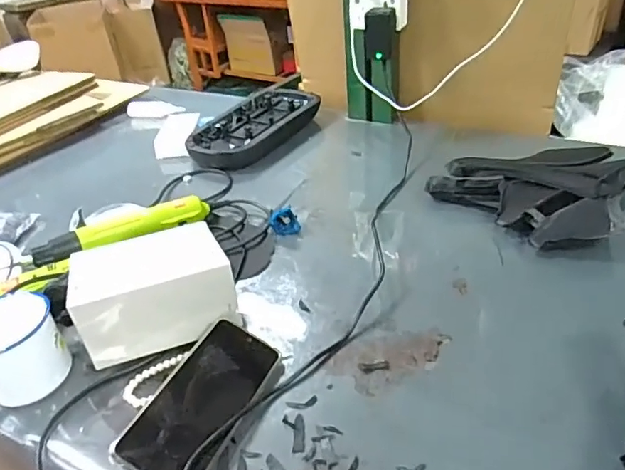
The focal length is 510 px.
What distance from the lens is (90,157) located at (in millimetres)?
1011

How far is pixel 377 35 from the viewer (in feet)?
2.701

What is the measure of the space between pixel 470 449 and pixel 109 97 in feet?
3.420

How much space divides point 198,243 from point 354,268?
204mm

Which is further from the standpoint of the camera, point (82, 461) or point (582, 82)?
point (582, 82)

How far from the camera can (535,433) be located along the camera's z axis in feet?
1.444

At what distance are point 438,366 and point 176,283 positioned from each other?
275mm

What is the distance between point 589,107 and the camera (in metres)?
2.246

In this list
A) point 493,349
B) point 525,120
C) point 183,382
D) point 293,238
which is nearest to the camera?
point 183,382

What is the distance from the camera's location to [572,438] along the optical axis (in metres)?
0.431

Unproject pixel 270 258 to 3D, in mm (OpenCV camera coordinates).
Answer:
(-55, 31, 669)

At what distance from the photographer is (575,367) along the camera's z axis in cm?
49.7

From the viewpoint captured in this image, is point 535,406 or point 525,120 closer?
point 535,406

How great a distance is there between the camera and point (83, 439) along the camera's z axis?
46.9 centimetres

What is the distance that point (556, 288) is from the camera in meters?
0.604

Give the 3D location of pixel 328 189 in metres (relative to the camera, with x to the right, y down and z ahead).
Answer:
(0.026, -0.074, 0.816)

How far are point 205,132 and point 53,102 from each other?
38.5 cm

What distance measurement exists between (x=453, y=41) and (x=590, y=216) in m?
0.417

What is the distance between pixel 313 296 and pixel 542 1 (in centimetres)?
59.3

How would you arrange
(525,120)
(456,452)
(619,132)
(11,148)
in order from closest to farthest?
(456,452) < (525,120) < (11,148) < (619,132)

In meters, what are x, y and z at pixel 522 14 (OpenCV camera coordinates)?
(0.338, -0.354, 0.816)

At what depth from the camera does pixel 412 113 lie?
3.245 ft

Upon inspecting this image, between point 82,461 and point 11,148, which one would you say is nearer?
point 82,461
